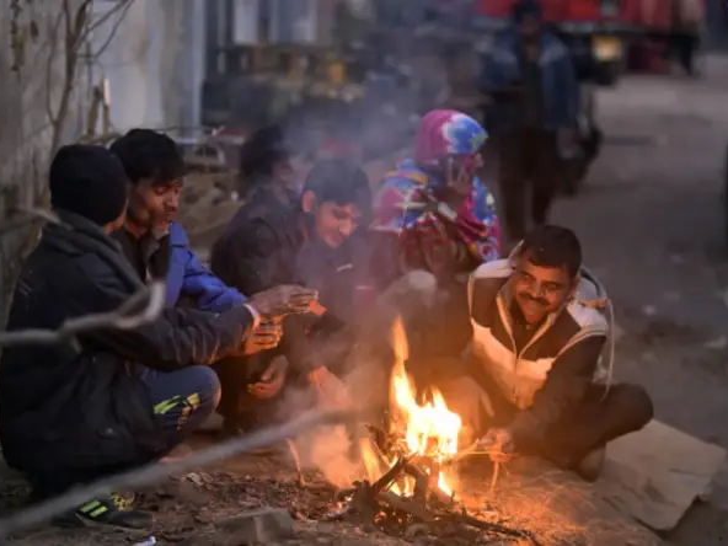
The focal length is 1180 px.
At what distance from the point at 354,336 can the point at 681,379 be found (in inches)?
116

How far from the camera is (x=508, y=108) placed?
36.7 ft

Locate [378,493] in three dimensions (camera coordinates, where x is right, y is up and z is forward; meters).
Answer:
(0.05, -0.77, 4.13)

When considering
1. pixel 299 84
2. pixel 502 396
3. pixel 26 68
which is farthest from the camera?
pixel 299 84

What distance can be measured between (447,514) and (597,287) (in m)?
1.34

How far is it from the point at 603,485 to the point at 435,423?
100 centimetres

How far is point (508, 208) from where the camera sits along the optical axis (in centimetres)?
1072

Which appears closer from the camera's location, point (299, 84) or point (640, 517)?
point (640, 517)

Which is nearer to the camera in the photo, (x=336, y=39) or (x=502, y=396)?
(x=502, y=396)

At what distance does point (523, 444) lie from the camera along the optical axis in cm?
476

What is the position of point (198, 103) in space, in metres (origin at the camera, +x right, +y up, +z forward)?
(-1.55, 1.58, 11.10)

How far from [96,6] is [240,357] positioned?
3.99m

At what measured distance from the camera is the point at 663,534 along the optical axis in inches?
189

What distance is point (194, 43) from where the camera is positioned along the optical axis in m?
11.4

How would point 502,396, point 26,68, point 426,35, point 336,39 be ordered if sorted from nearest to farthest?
point 502,396, point 26,68, point 426,35, point 336,39

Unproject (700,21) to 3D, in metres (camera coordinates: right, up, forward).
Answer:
(7.18, 5.37, 25.02)

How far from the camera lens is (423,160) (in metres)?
6.08

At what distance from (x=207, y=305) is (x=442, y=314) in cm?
110

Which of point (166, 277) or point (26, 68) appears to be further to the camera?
point (26, 68)

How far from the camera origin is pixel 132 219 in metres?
4.54

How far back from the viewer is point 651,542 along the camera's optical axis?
451 centimetres

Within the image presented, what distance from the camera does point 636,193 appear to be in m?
15.3

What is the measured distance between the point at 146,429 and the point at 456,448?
119cm
